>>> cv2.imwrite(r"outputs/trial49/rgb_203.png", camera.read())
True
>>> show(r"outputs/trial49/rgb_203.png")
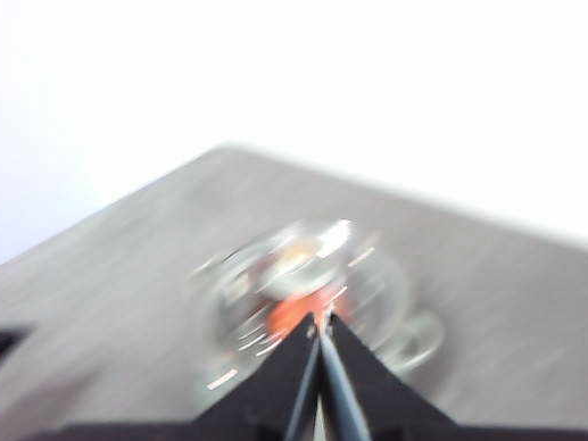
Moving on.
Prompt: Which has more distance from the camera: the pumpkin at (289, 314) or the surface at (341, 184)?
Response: The surface at (341, 184)

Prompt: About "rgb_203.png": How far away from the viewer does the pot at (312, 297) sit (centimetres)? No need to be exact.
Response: 58cm

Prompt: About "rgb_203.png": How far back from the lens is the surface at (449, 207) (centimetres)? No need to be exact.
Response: 89cm

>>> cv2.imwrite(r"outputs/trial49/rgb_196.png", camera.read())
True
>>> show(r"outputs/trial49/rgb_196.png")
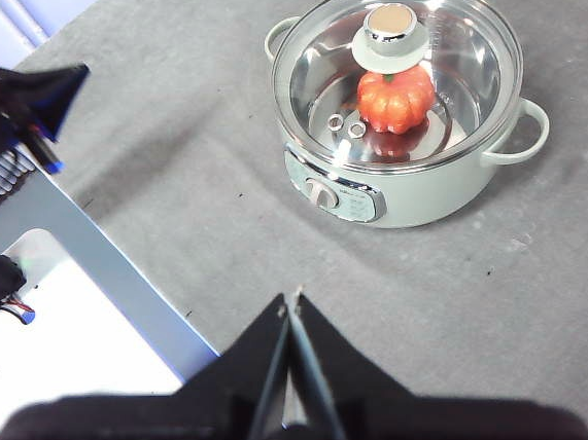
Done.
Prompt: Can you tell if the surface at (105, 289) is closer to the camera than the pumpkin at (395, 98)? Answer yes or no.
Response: No

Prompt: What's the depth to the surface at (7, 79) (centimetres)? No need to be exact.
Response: 44cm

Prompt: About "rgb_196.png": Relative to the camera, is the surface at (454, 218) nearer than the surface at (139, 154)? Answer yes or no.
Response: Yes

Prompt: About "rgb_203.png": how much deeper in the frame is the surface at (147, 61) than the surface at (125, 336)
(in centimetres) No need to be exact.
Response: 27cm

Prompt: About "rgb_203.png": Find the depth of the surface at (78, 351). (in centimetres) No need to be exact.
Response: 71cm

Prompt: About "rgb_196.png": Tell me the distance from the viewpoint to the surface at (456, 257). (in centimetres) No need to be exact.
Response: 50cm

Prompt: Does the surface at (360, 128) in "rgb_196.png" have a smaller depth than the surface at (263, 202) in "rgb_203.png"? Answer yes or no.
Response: Yes

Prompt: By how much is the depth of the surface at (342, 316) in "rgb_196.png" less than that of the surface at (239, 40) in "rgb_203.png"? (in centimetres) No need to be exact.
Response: 53cm

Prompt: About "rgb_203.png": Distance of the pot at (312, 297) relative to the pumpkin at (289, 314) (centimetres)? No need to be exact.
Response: 3cm

